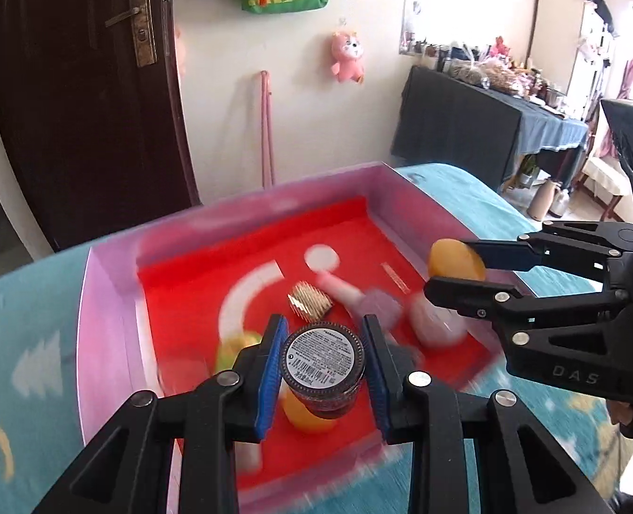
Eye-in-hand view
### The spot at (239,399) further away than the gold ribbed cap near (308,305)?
no

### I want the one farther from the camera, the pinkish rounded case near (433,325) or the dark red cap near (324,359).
pinkish rounded case

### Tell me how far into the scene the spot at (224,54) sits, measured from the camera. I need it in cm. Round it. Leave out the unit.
85

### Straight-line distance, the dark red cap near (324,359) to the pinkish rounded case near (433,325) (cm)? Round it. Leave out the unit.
14

